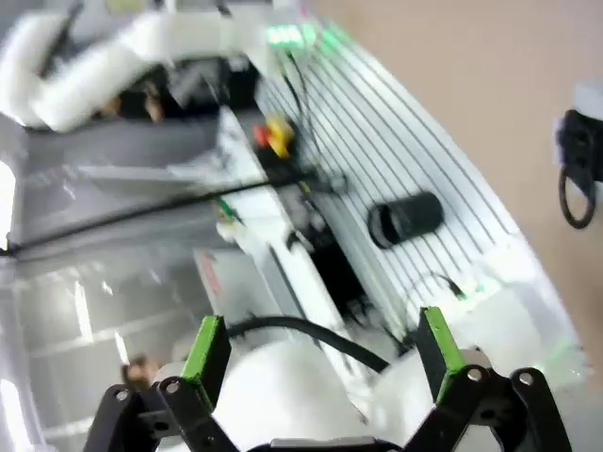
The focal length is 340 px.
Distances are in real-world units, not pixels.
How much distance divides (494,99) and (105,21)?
3447mm

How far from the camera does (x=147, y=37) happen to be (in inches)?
22.47

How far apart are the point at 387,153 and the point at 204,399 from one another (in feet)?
1.866

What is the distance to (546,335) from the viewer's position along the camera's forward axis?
1.168 feet

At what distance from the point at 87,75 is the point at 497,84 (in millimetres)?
720

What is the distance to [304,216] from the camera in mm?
861

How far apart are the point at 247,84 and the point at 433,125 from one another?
1856mm

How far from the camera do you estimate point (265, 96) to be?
3.292 ft

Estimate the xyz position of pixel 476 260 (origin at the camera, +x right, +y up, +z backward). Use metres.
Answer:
(0.264, -0.041, -0.474)

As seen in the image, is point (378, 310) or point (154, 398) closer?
point (154, 398)

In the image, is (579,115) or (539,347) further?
(539,347)

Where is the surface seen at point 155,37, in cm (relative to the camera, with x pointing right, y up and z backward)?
(-29.5, 39.6, -57.0)

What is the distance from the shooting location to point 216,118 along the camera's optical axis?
8.973ft

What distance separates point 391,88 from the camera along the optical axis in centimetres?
54.7

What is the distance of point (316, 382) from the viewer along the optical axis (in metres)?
0.253

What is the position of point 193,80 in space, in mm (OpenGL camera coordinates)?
(-851, 1199, -2422)

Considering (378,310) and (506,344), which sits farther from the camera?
(378,310)

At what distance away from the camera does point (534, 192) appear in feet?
0.793

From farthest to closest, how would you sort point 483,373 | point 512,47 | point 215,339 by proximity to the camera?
point 512,47, point 215,339, point 483,373

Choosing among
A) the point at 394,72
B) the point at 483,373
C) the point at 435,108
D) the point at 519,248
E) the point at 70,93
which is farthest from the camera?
the point at 70,93

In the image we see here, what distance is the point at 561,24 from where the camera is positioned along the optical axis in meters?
0.169

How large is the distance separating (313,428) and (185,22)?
2.418 ft

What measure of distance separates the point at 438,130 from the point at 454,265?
21.6 cm
